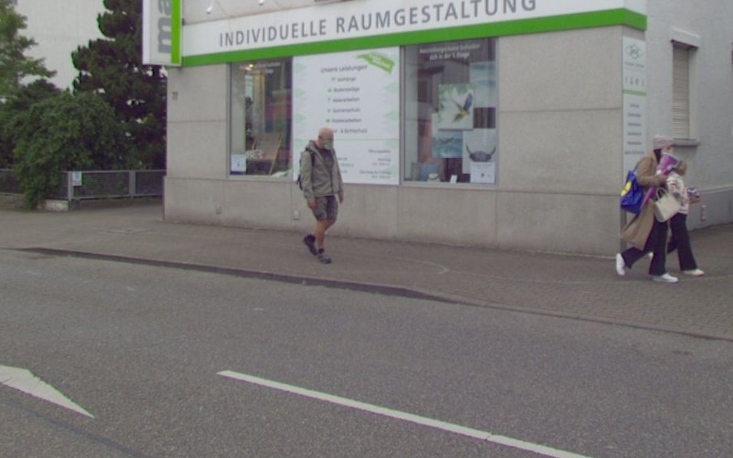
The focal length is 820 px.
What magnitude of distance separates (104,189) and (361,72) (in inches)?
395

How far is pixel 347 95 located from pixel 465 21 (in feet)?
8.28

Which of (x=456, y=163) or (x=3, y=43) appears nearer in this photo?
(x=456, y=163)

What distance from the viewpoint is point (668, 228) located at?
360 inches

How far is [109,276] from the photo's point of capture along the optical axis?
10.7 meters

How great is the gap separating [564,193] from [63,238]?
9055 millimetres

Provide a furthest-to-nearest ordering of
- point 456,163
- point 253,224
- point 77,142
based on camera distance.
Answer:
point 77,142 > point 253,224 > point 456,163

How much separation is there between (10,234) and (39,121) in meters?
5.31

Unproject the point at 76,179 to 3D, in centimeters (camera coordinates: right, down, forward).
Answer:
(-697, -117, 1963)

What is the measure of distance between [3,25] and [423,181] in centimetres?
1817

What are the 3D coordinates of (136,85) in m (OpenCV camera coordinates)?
(-5.96, -3.61, 20.91)

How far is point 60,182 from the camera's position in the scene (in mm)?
19884

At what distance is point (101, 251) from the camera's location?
12.8m

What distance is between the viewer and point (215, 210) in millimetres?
15672

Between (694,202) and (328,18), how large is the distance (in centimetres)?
679

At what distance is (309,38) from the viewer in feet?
45.5

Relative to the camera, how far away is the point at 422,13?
1235 centimetres

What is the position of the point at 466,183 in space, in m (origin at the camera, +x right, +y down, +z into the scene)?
(1.68, -0.75, 13.71)

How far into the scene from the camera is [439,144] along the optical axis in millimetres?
12972

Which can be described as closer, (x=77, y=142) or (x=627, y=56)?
(x=627, y=56)

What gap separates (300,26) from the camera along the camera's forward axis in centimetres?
1400

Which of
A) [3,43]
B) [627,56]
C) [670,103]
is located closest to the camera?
[627,56]
